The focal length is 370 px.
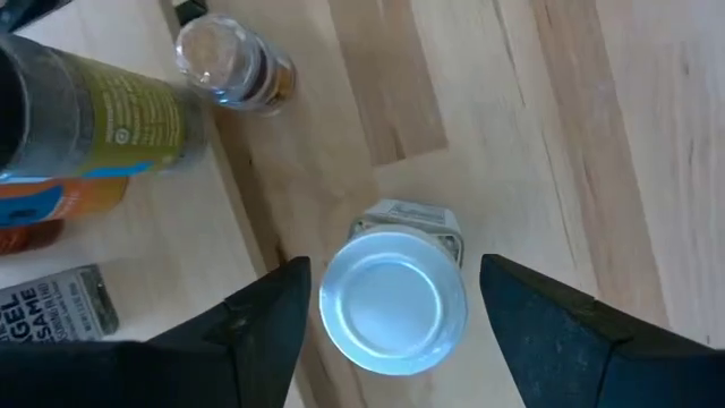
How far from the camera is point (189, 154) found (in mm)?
176

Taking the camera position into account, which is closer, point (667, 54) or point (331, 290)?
point (331, 290)

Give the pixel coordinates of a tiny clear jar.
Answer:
[232,62]

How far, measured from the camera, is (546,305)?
73mm

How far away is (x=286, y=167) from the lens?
0.22 m

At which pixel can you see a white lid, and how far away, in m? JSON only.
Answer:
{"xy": [392, 300], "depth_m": 0.106}

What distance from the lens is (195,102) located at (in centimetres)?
17.8

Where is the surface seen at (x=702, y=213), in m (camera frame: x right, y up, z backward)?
(0.171, -0.003, -0.184)

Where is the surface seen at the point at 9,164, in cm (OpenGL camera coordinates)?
(-9.9, 1.2, -10.1)

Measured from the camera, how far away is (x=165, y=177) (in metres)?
0.19

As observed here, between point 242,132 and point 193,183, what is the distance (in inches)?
2.11

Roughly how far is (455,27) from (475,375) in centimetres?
19.7

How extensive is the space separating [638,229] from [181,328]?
21.6 cm

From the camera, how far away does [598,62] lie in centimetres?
18.5

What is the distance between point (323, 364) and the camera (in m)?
0.23

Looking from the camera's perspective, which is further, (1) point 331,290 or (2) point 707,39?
(2) point 707,39

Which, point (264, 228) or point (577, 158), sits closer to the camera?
point (577, 158)

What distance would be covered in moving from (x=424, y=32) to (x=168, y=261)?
0.18 m

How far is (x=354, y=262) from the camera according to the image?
10.7 centimetres
